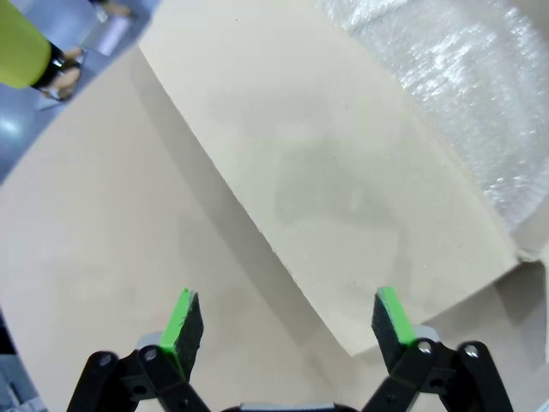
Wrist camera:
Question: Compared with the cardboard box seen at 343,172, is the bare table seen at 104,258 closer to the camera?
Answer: No.

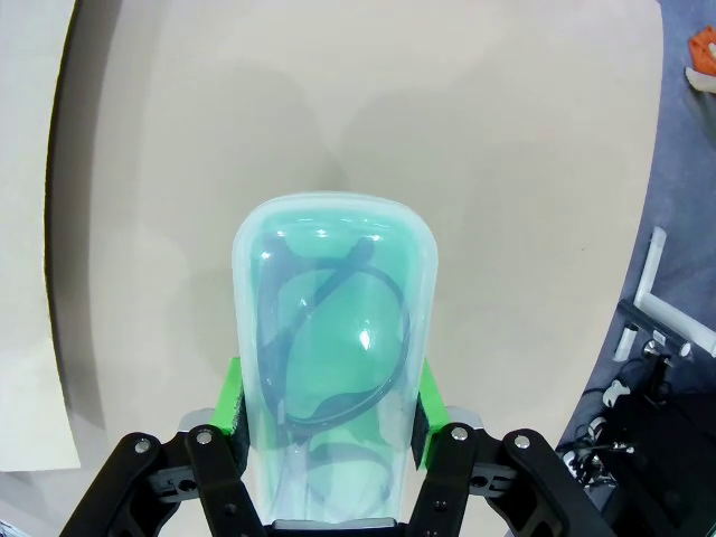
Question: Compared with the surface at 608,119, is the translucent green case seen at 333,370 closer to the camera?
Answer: Yes.

